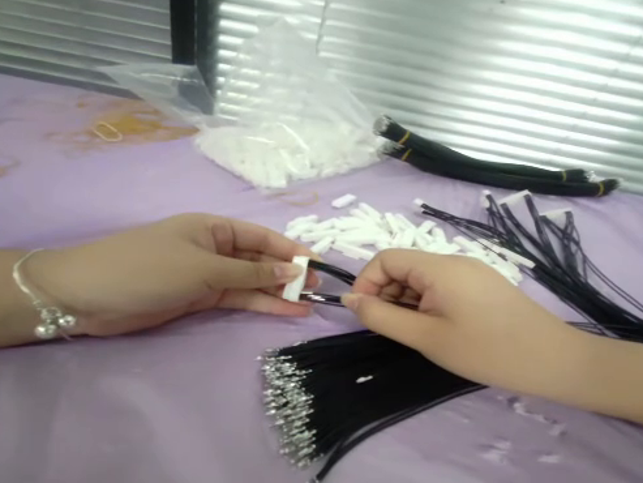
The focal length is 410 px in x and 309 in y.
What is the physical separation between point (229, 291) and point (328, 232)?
124 millimetres

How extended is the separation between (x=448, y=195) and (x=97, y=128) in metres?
0.400

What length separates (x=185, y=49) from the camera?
0.565 meters

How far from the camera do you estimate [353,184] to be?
44.0 cm

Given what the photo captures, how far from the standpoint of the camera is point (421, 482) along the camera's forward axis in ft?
0.498

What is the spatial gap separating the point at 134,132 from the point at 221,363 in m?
0.416

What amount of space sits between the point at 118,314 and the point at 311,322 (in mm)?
100

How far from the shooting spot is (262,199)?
14.42 inches

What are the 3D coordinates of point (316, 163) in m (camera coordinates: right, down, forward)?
(-0.005, -0.112, 0.455)

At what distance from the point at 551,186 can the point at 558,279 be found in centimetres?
30.1

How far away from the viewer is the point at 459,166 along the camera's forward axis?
522 mm

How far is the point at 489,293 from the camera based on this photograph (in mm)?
171

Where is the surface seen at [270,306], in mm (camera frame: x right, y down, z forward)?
(-28, 48, 225)

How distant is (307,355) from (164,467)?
84 mm

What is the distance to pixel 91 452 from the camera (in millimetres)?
143

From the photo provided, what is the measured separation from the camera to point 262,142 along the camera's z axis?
0.446m

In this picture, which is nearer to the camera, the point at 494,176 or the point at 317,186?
the point at 317,186

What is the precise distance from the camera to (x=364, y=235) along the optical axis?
329 mm

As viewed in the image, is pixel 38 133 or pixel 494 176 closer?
pixel 38 133

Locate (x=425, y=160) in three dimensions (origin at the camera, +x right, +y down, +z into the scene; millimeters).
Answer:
(130, -134, 524)
